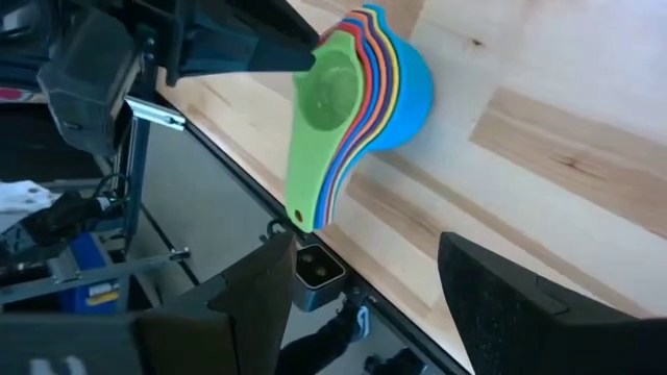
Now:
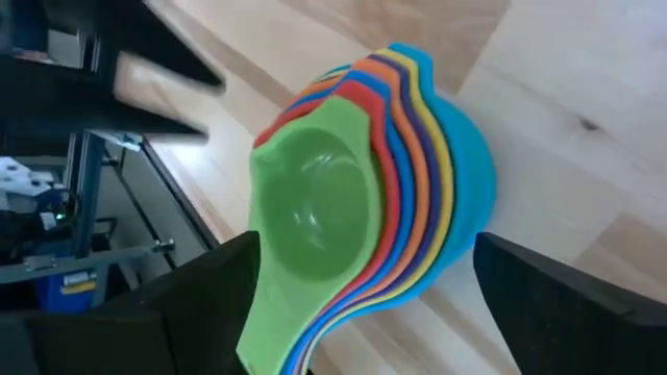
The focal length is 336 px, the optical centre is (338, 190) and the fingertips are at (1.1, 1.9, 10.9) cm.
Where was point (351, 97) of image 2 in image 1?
[345, 29]
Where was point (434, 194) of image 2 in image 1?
[389, 74]
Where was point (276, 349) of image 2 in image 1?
[314, 173]
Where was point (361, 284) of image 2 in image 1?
[357, 124]
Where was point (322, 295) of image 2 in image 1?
[336, 135]
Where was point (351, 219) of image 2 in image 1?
[348, 98]
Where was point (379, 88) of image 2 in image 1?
[358, 23]
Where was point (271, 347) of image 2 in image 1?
[310, 174]
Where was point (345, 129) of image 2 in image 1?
[343, 46]
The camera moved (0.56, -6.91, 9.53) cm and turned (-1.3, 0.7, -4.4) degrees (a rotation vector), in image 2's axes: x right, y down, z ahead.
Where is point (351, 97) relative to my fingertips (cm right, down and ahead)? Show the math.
In image 1: (345, 29)
Lens distortion: small
With the camera's turn undone = (345, 29) rotated by (1.3, -0.7, 4.4) degrees = (354, 20)
Disparity in y = 20 - 97 = -77 px
Pixels from centre = 20 - 190 = -170 px
Depth = (focal length * move down - pixels from centre * move ahead) / disparity = (336 * (-6.91) - (-170) * 9.53) / (-77) = (-2321.76 - (-1620.1)) / (-77) = -701.66 / (-77) = 9.1 cm
Right of the camera = (x - centre x) * depth / focal length = (351 - 338) * 9.1 / 336 = 0.4 cm
Down from the camera = (y - centre y) * depth / focal length = (97 - 190) * 9.1 / 336 = -2.5 cm
From the fingertips = (right, down, depth) - fingertips = (0.4, -2.5, 9.1) - (1.1, 1.9, 10.9) = (-0.7, -4.4, -1.8) cm
Is that point where the fingertips would close? no
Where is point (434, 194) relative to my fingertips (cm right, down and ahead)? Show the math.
In image 1: (389, 74)
Lens distortion: small
With the camera's turn undone = (389, 74) rotated by (1.3, -0.7, 4.4) degrees = (394, 70)
Disparity in y = 70 - 194 = -124 px
Pixels from centre = 70 - 190 = -120 px
Depth = (focal length * move down - pixels from centre * move ahead) / disparity = (336 * (-6.91) - (-120) * 9.53) / (-124) = (-2321.76 - (-1143.6)) / (-124) = -1178.16 / (-124) = 9.5 cm
Right of the camera = (x - centre x) * depth / focal length = (434 - 338) * 9.5 / 336 = 2.7 cm
Down from the camera = (y - centre y) * depth / focal length = (194 - 190) * 9.5 / 336 = 0.1 cm
From the fingertips = (right, down, depth) - fingertips = (2.7, 0.1, 9.5) - (1.1, 1.9, 10.9) = (1.6, -1.8, -1.4) cm
Is that point where the fingertips would close? no
